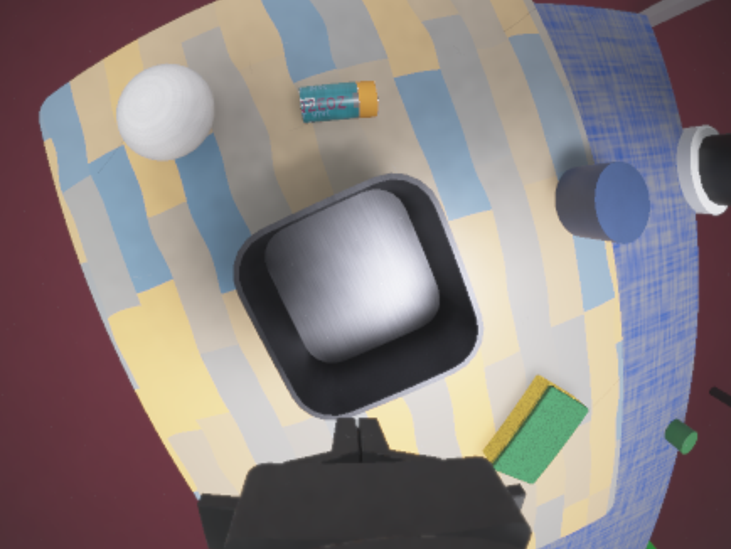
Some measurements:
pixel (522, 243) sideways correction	right: 0.139 meters
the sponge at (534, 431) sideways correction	right: 0.160 meters
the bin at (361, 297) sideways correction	right: 0.013 meters
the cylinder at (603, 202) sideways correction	right: 0.175 meters
